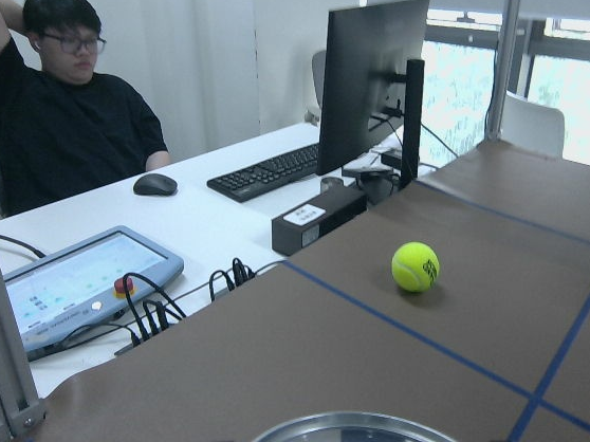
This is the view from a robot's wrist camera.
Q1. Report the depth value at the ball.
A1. Depth: 685 mm.

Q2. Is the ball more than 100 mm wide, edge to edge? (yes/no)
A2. no

